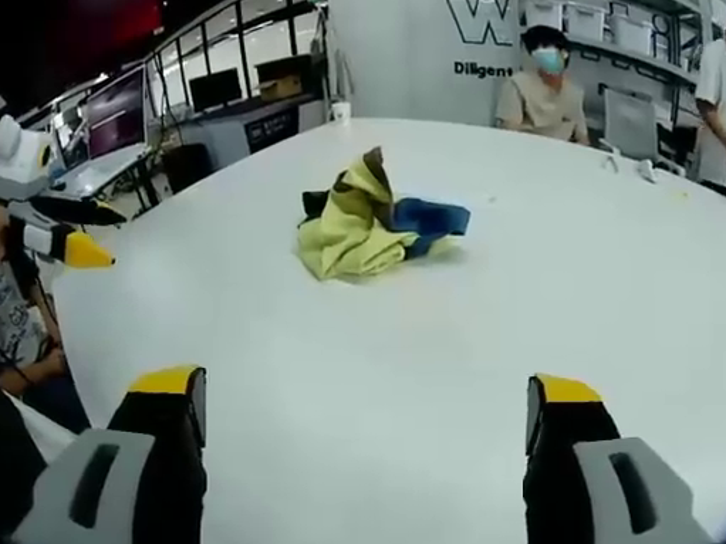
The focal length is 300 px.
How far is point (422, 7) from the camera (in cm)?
201.4
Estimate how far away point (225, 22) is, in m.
3.435
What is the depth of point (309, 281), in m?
0.353
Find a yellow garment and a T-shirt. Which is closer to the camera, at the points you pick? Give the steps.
Yellow garment: at (345, 242), depth: about 35.8 cm
T-shirt: at (547, 111), depth: about 106.7 cm
Depths: 35.8 < 106.7
Answer: yellow garment
